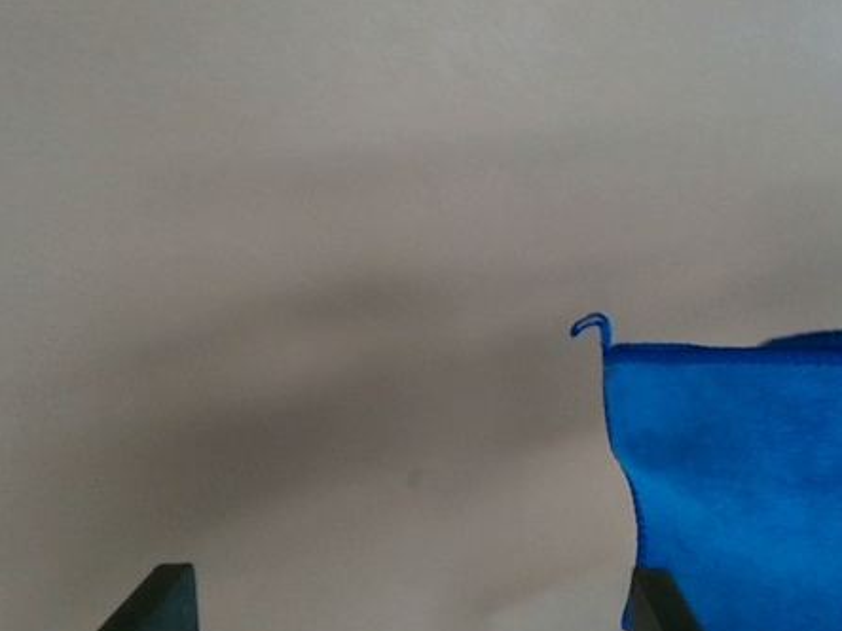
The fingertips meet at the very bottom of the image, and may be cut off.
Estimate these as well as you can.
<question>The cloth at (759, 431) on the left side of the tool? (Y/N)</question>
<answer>N</answer>
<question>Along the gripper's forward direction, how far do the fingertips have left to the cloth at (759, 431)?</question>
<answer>14.9 centimeters</answer>
